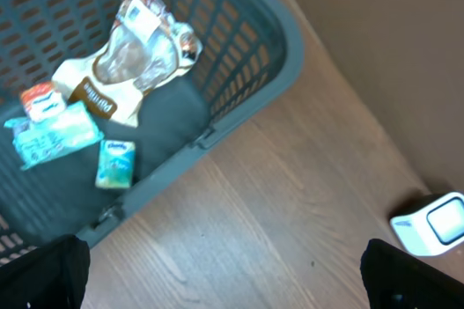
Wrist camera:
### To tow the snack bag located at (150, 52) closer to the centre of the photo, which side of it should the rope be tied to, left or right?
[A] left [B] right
[B] right

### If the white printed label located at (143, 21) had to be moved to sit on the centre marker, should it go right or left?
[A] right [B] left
[A] right

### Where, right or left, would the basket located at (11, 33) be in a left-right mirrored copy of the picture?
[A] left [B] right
[B] right

